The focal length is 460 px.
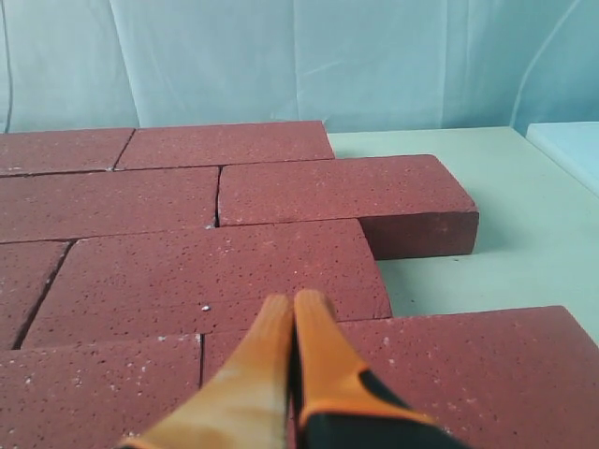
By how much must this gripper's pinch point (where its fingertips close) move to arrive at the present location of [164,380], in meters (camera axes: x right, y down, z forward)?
(-0.075, 0.066, 0.139)

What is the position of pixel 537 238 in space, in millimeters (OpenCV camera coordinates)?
(235, 34, 457)

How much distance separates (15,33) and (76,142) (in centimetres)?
23.2

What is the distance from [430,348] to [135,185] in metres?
0.316

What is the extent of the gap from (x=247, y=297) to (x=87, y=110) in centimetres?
52.0

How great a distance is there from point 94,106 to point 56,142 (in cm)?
17.4

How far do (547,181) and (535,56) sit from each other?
24.1 centimetres

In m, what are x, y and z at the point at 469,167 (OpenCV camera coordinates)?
(0.215, -0.047, 0.585)

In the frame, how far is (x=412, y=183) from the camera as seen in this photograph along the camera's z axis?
45.0 centimetres

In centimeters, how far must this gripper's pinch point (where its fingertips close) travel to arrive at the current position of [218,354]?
17.2

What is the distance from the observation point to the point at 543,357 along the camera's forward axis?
27.3 cm

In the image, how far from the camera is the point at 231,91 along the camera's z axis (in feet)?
2.273

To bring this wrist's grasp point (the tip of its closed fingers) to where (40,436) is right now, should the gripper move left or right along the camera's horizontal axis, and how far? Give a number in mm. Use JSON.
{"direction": "left", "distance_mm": 129}

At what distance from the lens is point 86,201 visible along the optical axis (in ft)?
1.412

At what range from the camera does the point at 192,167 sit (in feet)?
1.591

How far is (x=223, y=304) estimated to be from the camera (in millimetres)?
311

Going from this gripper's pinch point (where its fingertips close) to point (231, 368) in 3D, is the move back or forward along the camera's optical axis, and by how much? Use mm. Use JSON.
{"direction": "back", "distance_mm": 40}

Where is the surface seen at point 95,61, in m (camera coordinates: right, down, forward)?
(-0.289, -0.205, 0.664)

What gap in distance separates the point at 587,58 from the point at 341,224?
548mm

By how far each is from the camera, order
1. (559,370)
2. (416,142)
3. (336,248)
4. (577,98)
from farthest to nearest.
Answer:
(577,98)
(416,142)
(336,248)
(559,370)

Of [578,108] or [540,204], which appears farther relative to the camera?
[578,108]

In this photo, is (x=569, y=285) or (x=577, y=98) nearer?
(x=569, y=285)

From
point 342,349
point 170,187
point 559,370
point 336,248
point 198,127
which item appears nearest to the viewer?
point 342,349

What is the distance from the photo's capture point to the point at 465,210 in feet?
1.344

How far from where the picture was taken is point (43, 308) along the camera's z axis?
31.2 centimetres

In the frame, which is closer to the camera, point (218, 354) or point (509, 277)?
point (218, 354)

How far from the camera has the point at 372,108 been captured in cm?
71.7
